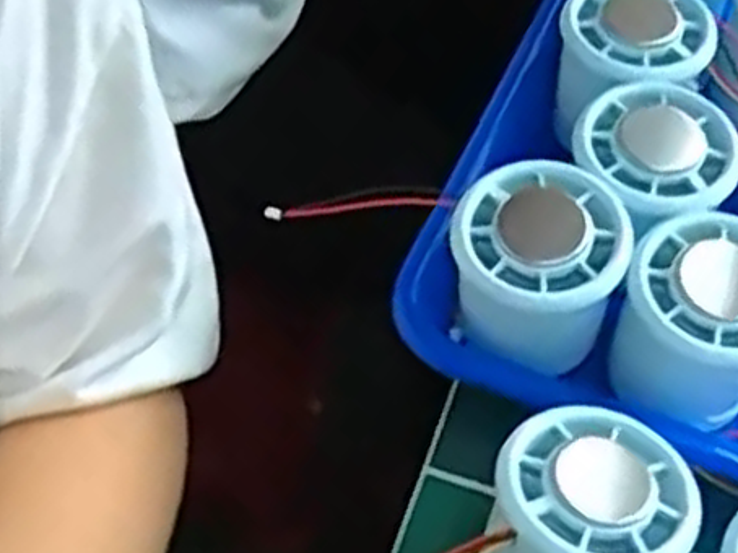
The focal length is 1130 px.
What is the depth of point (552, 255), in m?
0.349
